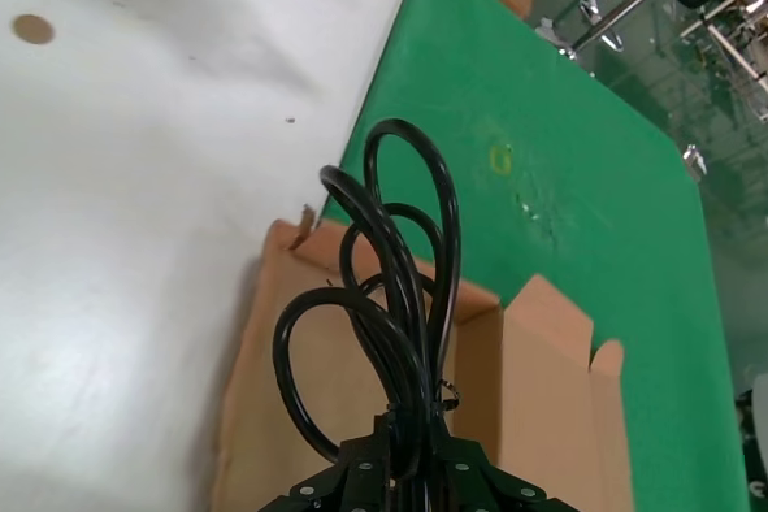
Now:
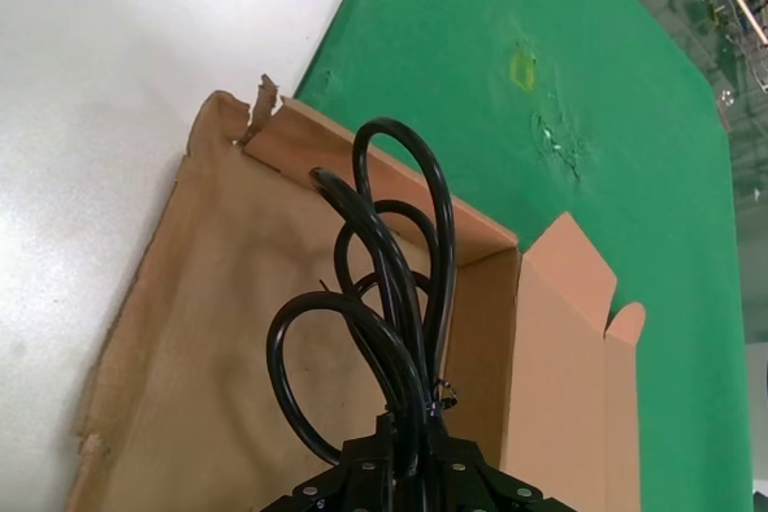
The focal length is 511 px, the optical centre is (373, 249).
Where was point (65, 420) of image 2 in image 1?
[191, 448]
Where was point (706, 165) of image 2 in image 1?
[677, 214]
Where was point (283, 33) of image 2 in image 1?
[313, 161]
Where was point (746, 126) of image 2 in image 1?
[752, 155]
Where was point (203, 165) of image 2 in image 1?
[270, 269]
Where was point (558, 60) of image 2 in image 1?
[530, 145]
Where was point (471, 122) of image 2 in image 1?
[460, 207]
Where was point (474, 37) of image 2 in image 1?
[458, 139]
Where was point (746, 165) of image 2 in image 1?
[759, 192]
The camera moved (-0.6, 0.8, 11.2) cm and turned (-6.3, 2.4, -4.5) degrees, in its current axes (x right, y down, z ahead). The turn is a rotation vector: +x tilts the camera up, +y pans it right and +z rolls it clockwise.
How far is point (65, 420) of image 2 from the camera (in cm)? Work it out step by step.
In image 1: (191, 448)
Lens distortion: small
Corrected for the turn = (191, 448) rotated by (6.3, -2.4, 4.5) degrees = (161, 373)
Disparity in x = 161 - 65 = 96 px
Pixels from centre = 161 - 373 = -212 px
Depth = (focal length · move right - pixels from centre · move ahead) / disparity = (511 · (-0.6) - (-212) · 11.2) / 96 = (-306.6 - (-2374.4)) / 96 = 2067.8 / 96 = 21.5 cm
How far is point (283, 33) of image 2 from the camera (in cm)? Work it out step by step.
In image 1: (313, 161)
Lens distortion: small
Corrected for the turn = (313, 161) rotated by (6.3, -2.4, 4.5) degrees = (299, 96)
Disparity in y = 96 - 33 = 63 px
Pixels from centre = 96 - 249 = -153 px
Depth = (focal length · move down - pixels from centre · move ahead) / disparity = (511 · 0.8 - (-153) · 11.2) / 63 = (408.8 - (-1713.6)) / 63 = 2122.4 / 63 = 33.7 cm
